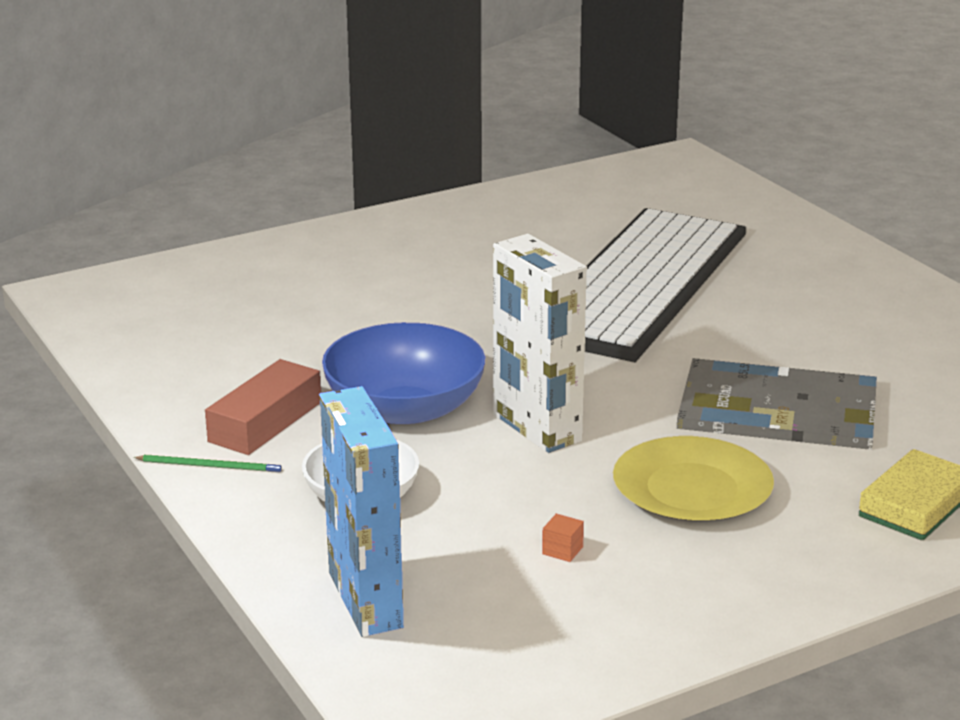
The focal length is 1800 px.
Note to self: check how much farther the bowl seen at (407, 368) is from the camera than the block seen at (562, 537). (Unit: m) Use a full sentence.
The bowl seen at (407, 368) sits deeper in the scene than the block seen at (562, 537), by 0.29 m.
Measure the straight-line distance from the block seen at (562, 537) to the pencil seen at (210, 463). (Unit: m) Use a full sentence.
As the crow flies, the block seen at (562, 537) to the pencil seen at (210, 463) is 0.36 m.
what is distance of the keyboard seen at (650, 278) to the camera
(Unit: m) Use a full sentence.
The keyboard seen at (650, 278) is at a depth of 2.00 m.
Please determine whether the spot at (774, 159) is closer to the camera than the spot at (777, 383). Return a boolean.
False
Range to the pencil seen at (210, 463) (m)? Use a full sentence.
The camera depth at the pencil seen at (210, 463) is 1.67 m.
How do the spot at (657, 304) and the spot at (237, 428) compare, which is closer to the camera? Use a full sentence.
The spot at (657, 304) and the spot at (237, 428) differ in depth, and the closer of them is the spot at (237, 428).
The spot at (637, 307) nearer to the lens than the spot at (233, 63)? Return a boolean.
True
What's the depth of the spot at (633, 465) in this frame (m)? Use a full sentence.
The camera sees the spot at (633, 465) at a depth of 1.65 m.
